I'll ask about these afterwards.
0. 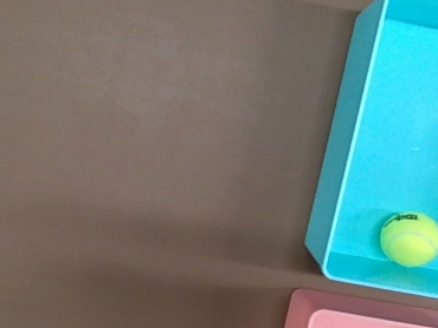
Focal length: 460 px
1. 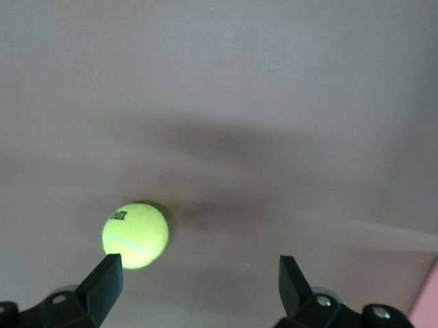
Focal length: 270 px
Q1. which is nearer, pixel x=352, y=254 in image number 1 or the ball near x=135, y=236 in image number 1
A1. ball near x=135, y=236 in image number 1

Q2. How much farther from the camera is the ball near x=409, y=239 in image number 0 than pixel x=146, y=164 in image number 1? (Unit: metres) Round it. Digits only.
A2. 0.26

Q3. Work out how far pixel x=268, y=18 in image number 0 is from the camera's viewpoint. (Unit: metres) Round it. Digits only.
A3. 0.58

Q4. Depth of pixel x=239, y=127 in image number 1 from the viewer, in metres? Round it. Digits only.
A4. 0.28

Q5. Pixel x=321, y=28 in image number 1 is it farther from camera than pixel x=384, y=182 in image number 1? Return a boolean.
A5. False

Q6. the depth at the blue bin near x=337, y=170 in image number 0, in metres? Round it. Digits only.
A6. 0.53

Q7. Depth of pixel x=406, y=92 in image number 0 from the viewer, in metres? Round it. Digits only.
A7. 0.61

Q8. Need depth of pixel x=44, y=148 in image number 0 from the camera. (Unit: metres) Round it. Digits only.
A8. 0.56

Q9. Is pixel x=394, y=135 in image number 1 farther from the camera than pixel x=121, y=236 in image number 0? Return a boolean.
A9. False

